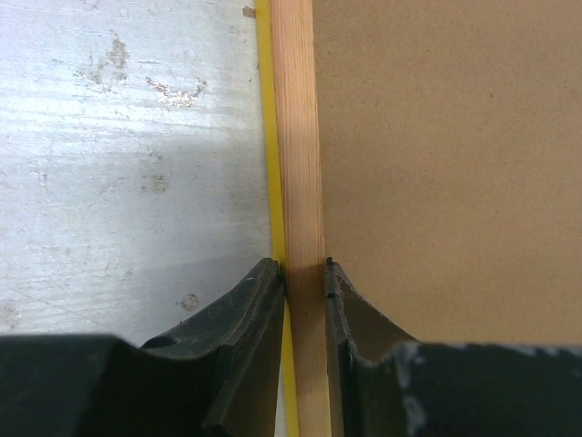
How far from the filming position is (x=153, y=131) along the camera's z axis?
140 mm

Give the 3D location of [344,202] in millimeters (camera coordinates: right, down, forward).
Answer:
(21, -6, 153)

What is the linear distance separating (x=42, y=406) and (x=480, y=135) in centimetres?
17.7

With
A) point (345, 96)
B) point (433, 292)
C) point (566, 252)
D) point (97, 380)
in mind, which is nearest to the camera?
point (97, 380)

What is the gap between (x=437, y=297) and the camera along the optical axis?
173 mm

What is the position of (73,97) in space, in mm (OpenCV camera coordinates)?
(-70, -39, 132)

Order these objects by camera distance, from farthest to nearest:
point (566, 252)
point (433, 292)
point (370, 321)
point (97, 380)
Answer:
point (566, 252), point (433, 292), point (370, 321), point (97, 380)

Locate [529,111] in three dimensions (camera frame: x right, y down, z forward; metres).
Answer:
(0.109, -0.049, 0.173)

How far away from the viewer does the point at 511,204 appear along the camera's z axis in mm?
177

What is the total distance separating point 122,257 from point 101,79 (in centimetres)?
6.0

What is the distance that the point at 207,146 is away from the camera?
0.146 meters

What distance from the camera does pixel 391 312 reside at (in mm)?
167

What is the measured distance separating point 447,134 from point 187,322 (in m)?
0.129

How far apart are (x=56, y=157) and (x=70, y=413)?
0.123m

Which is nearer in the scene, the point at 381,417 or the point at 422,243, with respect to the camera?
the point at 381,417

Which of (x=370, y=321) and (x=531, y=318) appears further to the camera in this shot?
(x=531, y=318)

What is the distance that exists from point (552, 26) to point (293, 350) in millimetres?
180

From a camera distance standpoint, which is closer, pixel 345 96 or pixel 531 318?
pixel 345 96

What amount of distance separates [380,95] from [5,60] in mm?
124

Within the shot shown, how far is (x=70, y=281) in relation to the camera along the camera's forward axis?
13.9cm

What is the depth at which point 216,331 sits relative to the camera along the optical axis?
0.081 meters

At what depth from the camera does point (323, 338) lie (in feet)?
0.492

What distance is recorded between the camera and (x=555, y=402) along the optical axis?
2.9 cm
